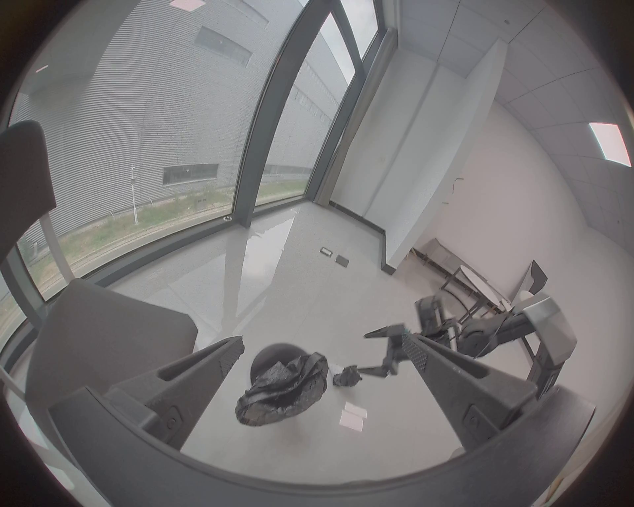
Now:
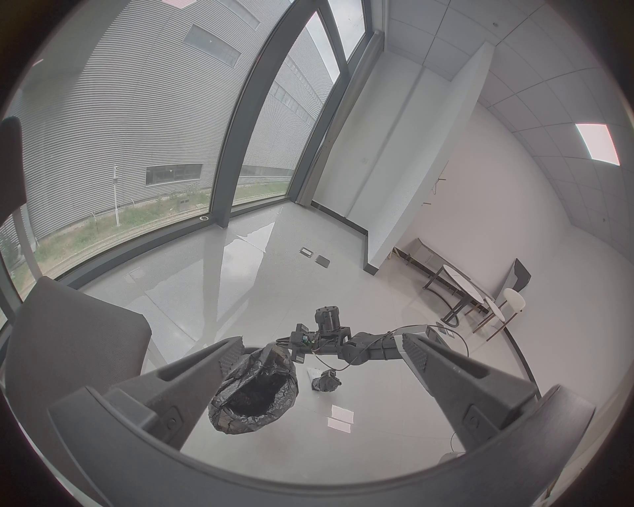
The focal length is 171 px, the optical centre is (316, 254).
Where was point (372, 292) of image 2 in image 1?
[390, 292]
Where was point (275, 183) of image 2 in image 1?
[291, 181]
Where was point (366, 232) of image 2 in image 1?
[383, 231]
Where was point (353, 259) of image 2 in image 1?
[371, 259]
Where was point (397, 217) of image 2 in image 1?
[415, 217]
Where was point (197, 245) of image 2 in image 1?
[221, 244]
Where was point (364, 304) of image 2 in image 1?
[382, 304]
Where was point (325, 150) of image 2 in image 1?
[343, 149]
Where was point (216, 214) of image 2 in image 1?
[239, 214]
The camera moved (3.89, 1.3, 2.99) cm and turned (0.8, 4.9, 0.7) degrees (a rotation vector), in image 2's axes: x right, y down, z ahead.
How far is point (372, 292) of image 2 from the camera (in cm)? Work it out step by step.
Same point in image 1: (390, 292)
Lens distortion: small
Without the rotation = (390, 292) rotated by (-0.8, -4.9, -0.7) degrees = (374, 292)
Shift in x = 374 - 372 = 2 px, too small to triangulate
Depth ≈ 148.2 cm
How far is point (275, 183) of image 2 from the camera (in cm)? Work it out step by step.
Same point in image 1: (291, 181)
Lens distortion: small
Without the rotation = (291, 181) rotated by (-0.8, -4.9, -0.7) degrees = (275, 183)
Shift in x = 275 - 275 = 0 px, too small to triangulate
Depth ≈ 204.6 cm
